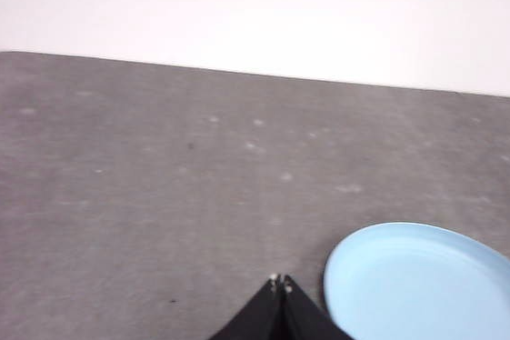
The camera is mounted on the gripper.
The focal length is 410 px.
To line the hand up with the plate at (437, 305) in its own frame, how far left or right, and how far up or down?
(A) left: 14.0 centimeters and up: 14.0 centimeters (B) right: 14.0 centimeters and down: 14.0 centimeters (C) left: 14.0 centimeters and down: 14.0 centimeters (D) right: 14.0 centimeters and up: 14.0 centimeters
B
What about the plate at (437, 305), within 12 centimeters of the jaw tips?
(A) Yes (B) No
B
